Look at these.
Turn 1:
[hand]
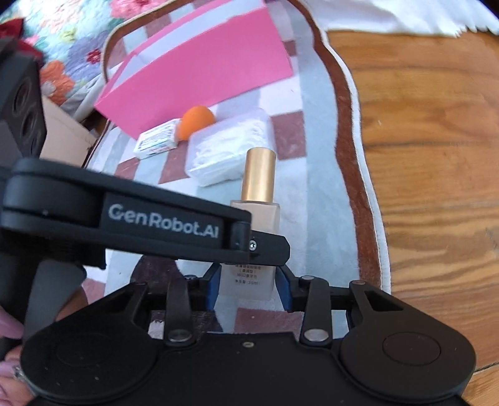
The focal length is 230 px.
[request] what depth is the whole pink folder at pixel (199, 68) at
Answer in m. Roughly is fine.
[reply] 0.25 m
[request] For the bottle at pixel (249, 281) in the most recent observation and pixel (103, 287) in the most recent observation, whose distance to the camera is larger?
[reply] Pixel (103, 287) in the most recent observation
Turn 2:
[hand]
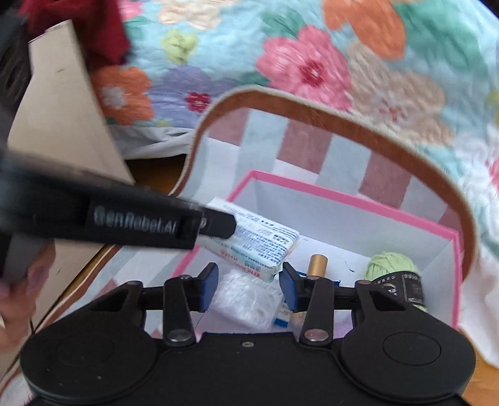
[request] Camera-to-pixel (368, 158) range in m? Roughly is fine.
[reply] 0.29 m
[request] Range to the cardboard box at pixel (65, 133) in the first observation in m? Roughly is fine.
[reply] 0.42 m
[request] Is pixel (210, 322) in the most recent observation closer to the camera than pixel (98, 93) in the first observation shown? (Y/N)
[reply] Y
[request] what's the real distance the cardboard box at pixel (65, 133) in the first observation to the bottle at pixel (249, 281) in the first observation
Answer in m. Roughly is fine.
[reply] 0.59 m
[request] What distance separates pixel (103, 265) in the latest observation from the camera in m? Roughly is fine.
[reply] 0.36 m
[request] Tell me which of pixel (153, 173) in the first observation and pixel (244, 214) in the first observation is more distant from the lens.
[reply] Pixel (153, 173) in the first observation
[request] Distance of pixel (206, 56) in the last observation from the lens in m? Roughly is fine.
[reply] 0.28 m
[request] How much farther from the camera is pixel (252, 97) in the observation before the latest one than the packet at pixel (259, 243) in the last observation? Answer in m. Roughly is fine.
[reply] 0.12 m
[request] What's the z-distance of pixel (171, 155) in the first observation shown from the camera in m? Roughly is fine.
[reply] 0.30 m
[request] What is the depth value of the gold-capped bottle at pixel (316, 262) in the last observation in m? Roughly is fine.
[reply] 0.28 m
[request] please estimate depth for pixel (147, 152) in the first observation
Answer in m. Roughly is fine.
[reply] 0.31 m
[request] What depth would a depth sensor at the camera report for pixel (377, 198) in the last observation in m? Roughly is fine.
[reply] 0.30 m
